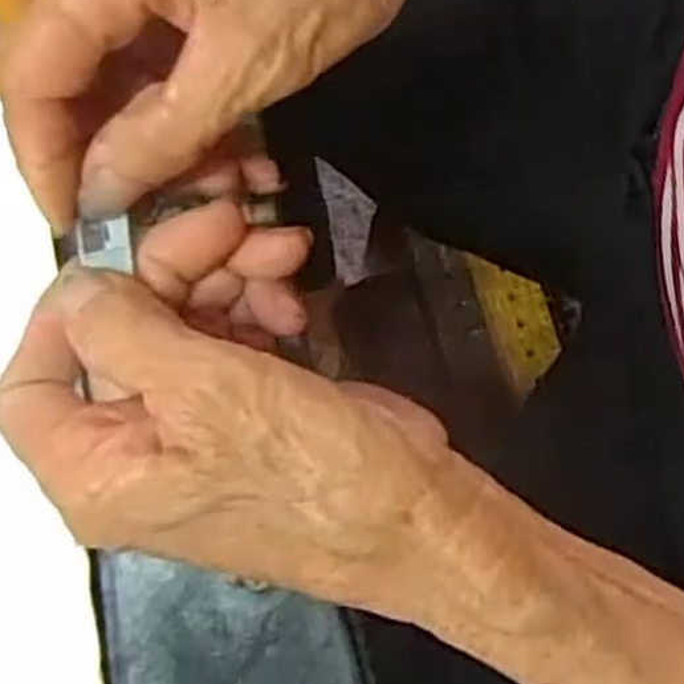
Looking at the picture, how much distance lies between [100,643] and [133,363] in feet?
0.264

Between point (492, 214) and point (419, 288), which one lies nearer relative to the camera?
point (492, 214)

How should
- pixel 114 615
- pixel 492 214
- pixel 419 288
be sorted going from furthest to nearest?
pixel 419 288, pixel 492 214, pixel 114 615

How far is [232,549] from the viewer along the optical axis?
0.670ft

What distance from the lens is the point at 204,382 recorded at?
196mm

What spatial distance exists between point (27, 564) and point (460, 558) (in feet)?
0.387

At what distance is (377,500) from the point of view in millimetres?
193

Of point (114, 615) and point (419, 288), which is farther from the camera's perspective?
point (419, 288)

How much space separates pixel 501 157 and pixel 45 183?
255mm

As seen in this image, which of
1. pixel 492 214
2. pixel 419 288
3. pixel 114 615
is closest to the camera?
pixel 114 615

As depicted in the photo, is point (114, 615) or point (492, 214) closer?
point (114, 615)

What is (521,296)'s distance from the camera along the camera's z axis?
46.2 centimetres

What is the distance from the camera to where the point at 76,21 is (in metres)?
0.206

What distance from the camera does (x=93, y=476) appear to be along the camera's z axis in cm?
20.8

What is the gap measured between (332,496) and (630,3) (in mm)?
285

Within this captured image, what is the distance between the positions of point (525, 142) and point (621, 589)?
25.3cm

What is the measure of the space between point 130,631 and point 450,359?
0.882 feet

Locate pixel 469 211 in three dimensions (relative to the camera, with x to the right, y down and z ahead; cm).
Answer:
(6.0, -6.2, 45.0)

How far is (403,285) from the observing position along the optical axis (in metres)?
0.499

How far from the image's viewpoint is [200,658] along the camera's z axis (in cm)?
24.7

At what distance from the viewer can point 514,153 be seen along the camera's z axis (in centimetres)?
43.1

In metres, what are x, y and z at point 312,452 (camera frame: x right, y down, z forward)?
(-0.006, 0.021, 0.195)

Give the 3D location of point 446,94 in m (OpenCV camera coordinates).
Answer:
(0.047, -0.111, 0.422)
